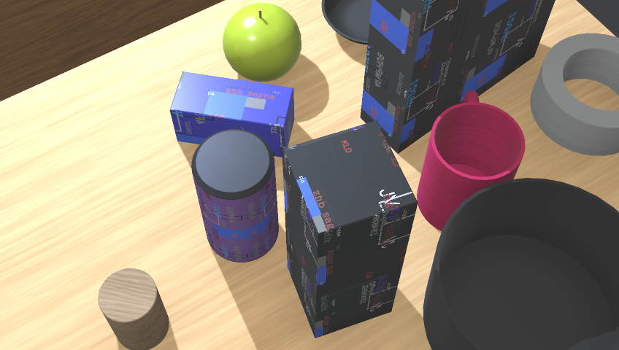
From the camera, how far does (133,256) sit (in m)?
0.72

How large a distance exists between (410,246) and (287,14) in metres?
0.26

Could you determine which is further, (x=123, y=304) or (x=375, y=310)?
(x=375, y=310)

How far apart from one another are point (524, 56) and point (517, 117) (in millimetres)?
69

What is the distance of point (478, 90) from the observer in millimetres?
805

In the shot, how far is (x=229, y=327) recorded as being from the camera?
68.8 cm

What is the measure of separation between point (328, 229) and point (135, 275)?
0.651 ft

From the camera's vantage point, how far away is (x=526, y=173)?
2.528 feet

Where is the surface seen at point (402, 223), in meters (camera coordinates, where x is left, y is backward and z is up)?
(-0.064, -0.550, -0.033)

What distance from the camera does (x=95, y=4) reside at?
1074mm

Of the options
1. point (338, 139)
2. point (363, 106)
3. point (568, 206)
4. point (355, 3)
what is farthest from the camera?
point (355, 3)

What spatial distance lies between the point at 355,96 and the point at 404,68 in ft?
0.46

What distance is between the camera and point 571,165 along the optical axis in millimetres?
776

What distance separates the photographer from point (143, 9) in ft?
3.71

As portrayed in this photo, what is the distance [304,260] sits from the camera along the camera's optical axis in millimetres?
606

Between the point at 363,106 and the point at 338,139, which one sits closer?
the point at 338,139

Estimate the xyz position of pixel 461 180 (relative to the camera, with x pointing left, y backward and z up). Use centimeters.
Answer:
(-12.5, -65.8, -0.4)
